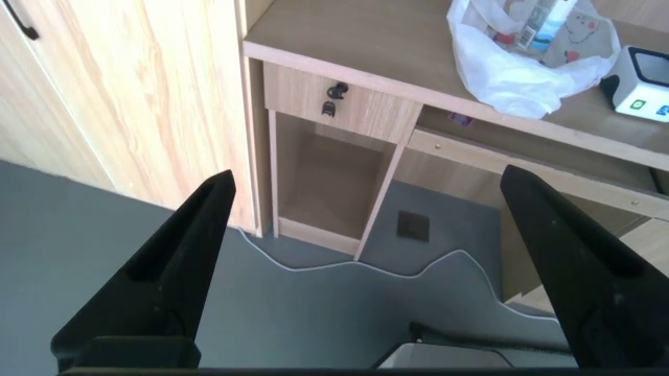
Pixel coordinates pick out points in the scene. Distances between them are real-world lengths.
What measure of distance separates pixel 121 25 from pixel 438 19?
1.973 feet

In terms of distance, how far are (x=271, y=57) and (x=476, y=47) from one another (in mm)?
332

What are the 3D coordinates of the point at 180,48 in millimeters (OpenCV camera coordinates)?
(-268, -260, 615)

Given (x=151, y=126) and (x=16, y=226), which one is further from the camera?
(x=16, y=226)

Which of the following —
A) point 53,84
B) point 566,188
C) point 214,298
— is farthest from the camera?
point 214,298

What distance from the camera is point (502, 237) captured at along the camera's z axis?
47.67 inches

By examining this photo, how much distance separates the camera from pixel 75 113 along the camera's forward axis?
826mm

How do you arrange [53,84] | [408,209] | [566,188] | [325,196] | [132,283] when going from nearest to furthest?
[132,283], [566,188], [53,84], [325,196], [408,209]

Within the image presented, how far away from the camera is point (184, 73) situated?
0.655m

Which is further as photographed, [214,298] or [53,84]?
[214,298]

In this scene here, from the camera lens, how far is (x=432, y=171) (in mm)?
1253

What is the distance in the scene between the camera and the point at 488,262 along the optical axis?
117.3 centimetres

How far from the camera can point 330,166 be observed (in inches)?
46.92

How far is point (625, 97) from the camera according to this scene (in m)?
0.577

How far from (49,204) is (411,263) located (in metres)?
1.178

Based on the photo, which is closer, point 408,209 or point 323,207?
point 323,207

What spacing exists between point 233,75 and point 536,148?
0.586 meters

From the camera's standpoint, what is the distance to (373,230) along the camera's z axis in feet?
3.924

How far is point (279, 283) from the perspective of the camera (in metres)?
1.050

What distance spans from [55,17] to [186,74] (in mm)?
249

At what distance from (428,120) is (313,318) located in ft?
2.139

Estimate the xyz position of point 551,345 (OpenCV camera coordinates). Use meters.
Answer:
(0.678, 0.465, 1.052)

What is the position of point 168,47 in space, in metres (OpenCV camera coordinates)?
(-0.291, -0.263, 0.619)
